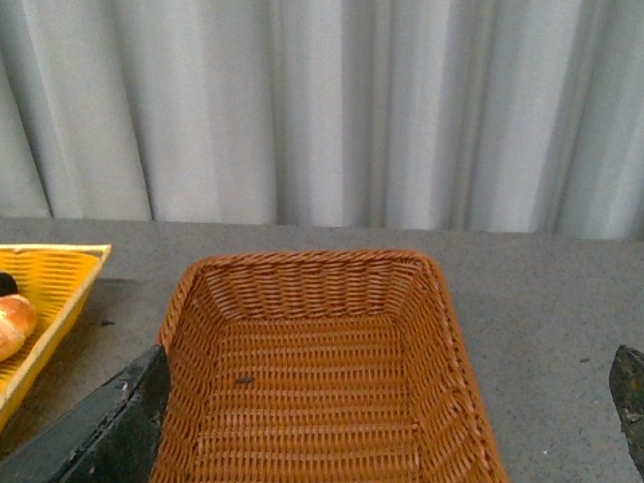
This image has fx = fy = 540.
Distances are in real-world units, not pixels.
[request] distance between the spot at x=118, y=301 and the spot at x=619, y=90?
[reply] 62.9 cm.
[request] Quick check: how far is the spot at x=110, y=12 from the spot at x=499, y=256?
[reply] 54.5 cm.
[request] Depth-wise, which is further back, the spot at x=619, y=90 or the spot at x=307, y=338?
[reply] The spot at x=619, y=90.
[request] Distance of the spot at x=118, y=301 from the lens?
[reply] 59.2 cm.
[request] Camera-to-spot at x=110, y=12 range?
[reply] 61.1 cm.
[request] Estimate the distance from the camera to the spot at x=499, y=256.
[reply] 66.5 cm.
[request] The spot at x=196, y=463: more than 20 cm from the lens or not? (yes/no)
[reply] Yes.
